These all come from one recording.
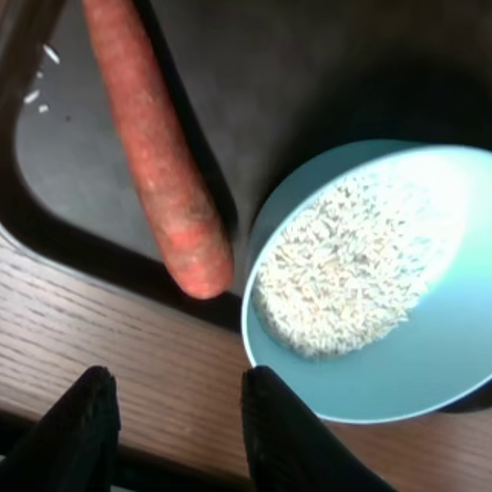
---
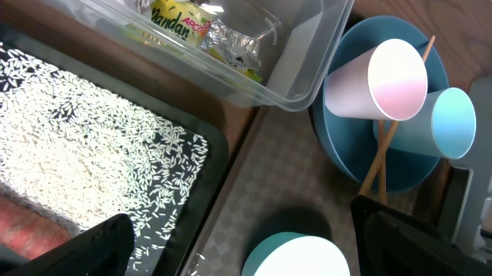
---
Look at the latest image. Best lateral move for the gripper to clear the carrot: right.
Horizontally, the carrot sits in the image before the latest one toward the left.
